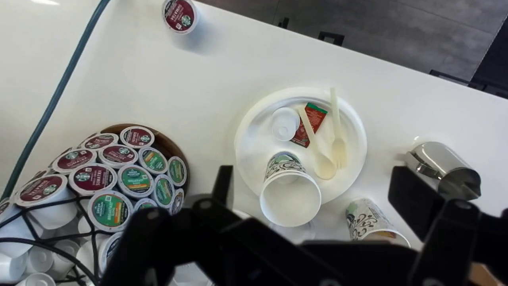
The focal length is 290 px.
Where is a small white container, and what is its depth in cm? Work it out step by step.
Location: (285, 122)
Endpoints: (285, 107), (285, 141)
Span in the image = 141 - 107 = 34 px
True span ≈ 5.6 cm
Depth = focal length * true span / span in the image = 290 * 5.6 / 34 = 47.8 cm
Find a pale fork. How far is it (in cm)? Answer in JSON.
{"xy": [339, 148], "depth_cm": 50.1}
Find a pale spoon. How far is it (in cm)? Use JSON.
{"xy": [324, 165], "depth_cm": 51.4}
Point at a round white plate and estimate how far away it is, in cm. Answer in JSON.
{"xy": [254, 158], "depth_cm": 51.8}
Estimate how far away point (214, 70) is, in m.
0.47
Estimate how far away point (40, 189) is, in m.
0.32
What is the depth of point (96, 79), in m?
0.48
